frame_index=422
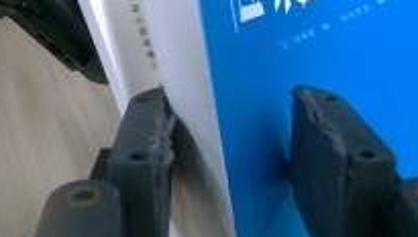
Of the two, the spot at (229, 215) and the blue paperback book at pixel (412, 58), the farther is the blue paperback book at pixel (412, 58).
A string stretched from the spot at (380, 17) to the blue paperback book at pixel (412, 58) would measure 22 millimetres.
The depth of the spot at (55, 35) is 129 millimetres.
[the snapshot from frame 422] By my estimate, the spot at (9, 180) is 157 millimetres from the camera.
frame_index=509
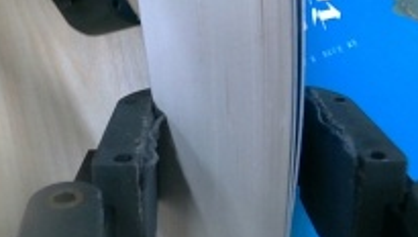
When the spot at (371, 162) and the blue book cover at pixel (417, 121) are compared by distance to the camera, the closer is the spot at (371, 162).
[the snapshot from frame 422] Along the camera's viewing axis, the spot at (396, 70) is 183 millimetres out.
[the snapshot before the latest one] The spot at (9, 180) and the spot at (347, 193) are 125 millimetres apart.
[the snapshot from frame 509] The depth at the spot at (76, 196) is 67 millimetres.
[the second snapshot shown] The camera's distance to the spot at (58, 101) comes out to 177 millimetres.
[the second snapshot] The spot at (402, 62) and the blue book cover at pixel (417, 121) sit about 37 millimetres from each other.
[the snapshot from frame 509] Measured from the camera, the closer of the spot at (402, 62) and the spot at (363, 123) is the spot at (363, 123).
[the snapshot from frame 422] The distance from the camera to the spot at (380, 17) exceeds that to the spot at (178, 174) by 89 millimetres.
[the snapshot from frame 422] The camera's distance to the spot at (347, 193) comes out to 77 millimetres.
